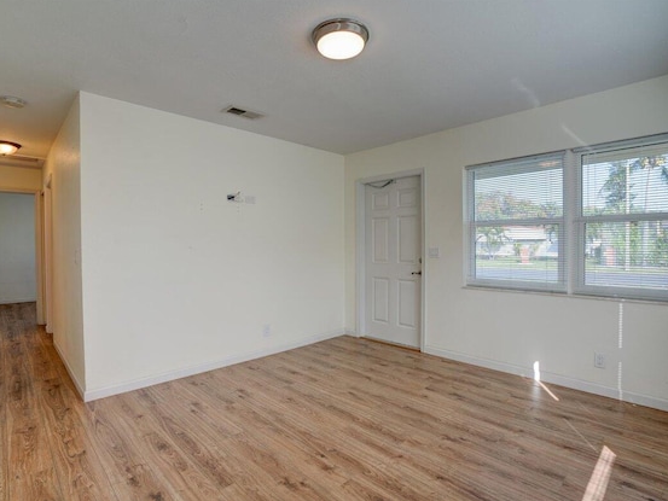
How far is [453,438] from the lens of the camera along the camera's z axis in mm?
2464

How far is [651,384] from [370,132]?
3451 millimetres

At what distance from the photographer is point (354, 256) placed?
17.2 ft

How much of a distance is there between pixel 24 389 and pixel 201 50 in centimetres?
339

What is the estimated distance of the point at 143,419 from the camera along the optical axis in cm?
269

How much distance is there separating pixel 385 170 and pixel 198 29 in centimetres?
305

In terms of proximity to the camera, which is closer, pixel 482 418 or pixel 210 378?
pixel 482 418

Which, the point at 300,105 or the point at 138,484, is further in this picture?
the point at 300,105

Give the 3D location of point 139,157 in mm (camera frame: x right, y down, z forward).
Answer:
(-1799, -859, 3297)

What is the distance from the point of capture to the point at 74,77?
8.91 ft

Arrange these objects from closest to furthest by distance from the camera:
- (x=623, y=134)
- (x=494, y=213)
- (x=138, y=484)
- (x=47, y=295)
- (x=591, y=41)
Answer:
(x=138, y=484) → (x=591, y=41) → (x=623, y=134) → (x=494, y=213) → (x=47, y=295)

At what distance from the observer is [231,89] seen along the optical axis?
9.87ft

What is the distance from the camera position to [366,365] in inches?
157

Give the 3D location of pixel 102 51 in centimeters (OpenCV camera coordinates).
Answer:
(-155, -133, 237)

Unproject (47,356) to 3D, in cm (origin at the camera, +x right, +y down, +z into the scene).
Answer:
(-344, 128, 426)

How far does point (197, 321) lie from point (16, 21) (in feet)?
8.77

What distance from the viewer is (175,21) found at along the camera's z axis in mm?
2072

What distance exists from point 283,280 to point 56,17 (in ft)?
10.4

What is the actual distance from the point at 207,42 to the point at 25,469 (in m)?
2.82

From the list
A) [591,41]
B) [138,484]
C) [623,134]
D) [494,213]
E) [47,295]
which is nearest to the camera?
[138,484]

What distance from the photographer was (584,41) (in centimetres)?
238

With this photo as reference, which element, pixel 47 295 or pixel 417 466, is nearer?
pixel 417 466

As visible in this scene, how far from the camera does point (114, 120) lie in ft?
10.3
